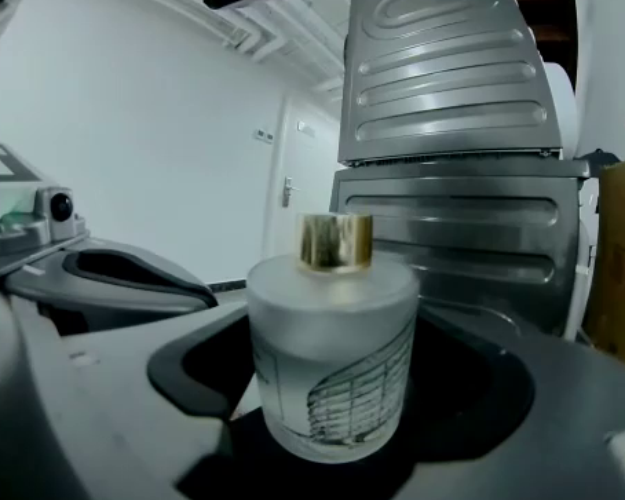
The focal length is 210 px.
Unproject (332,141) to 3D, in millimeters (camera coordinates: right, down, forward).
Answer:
(240, -1385, 2404)

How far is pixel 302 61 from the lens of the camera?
1660mm

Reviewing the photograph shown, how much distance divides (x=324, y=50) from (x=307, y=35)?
8.51 inches

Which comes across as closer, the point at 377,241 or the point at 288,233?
the point at 377,241

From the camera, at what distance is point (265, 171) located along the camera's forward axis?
1.882 m

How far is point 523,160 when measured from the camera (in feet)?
0.698

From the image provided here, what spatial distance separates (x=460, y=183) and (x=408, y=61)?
30.4 cm

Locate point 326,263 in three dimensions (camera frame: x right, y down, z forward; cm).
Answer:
(0.5, 0.5, 7.2)

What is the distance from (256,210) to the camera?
6.305ft

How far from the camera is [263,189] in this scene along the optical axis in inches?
75.42

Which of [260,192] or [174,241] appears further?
[260,192]

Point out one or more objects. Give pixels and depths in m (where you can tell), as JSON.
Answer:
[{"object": "ribbed metal cabinet", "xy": [450, 91], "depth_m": 0.266}, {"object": "frosted bottle", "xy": [332, 354]}]

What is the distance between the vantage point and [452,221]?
310mm

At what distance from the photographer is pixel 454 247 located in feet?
1.023

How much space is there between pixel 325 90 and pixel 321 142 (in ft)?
2.081

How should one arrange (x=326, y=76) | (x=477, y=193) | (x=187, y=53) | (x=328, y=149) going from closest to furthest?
(x=477, y=193)
(x=187, y=53)
(x=326, y=76)
(x=328, y=149)

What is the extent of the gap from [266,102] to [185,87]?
773 millimetres

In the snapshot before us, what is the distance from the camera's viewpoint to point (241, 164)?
1.705m
